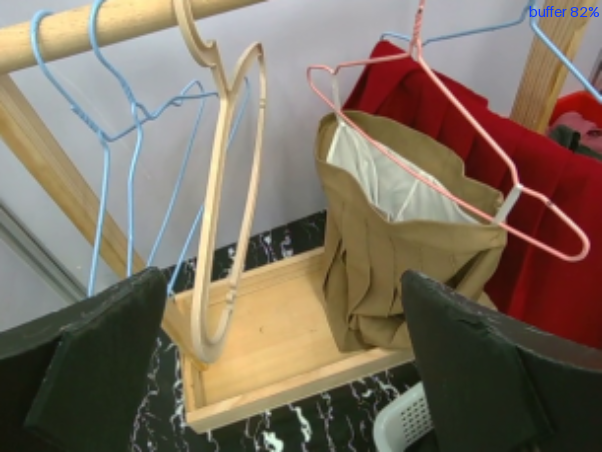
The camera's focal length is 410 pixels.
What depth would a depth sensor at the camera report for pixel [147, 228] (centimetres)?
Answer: Approx. 77.2 centimetres.
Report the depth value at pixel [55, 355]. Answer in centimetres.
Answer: Approx. 7.5 centimetres.
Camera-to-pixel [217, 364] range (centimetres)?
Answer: Approx. 69.4 centimetres.
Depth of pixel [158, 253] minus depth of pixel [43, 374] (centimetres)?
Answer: Approx. 75.7 centimetres.
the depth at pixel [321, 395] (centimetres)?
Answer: Approx. 64.1 centimetres.
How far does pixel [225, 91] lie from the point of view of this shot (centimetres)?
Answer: Approx. 35.1 centimetres.
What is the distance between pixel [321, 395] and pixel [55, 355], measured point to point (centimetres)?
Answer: Approx. 61.9 centimetres.
